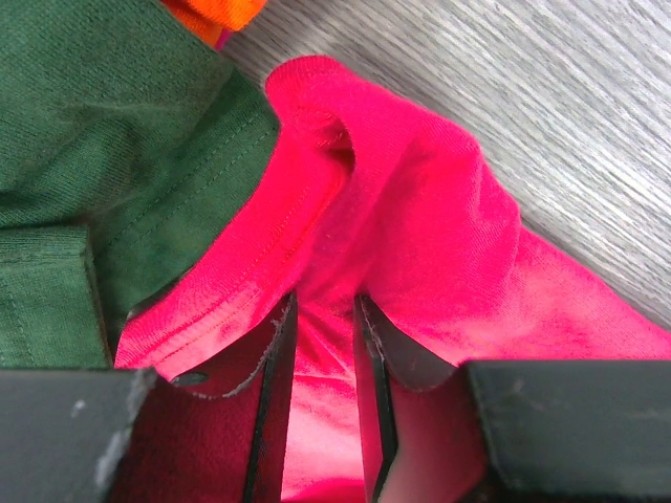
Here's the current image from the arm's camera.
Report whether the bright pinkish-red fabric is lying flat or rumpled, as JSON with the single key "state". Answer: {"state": "rumpled"}
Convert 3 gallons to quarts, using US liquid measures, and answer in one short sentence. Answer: 3 US gallons is equal to 12 quarts.
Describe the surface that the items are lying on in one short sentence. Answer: They are lying on a grey surface with a wood-grain look.
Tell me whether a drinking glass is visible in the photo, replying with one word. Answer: No
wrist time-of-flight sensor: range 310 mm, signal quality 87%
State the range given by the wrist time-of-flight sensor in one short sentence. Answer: The wrist time-of-flight sensor gives a range of 310 mm.
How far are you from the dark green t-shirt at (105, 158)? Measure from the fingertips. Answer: 8 centimetres.
